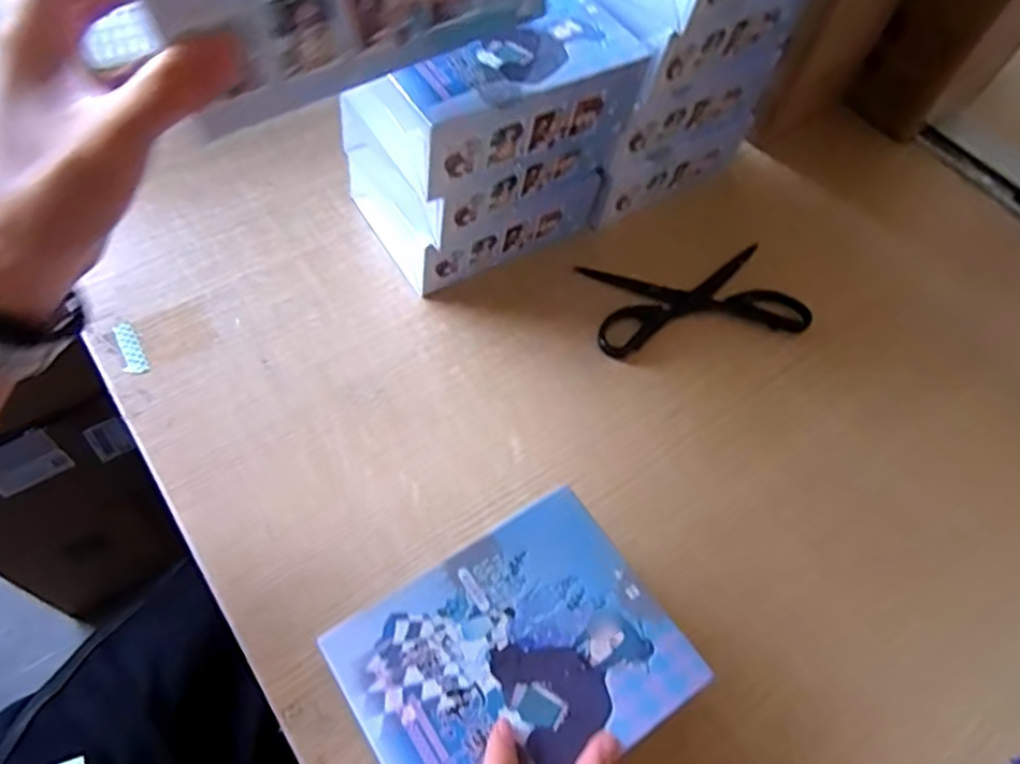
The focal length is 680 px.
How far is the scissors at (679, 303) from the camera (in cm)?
50.4
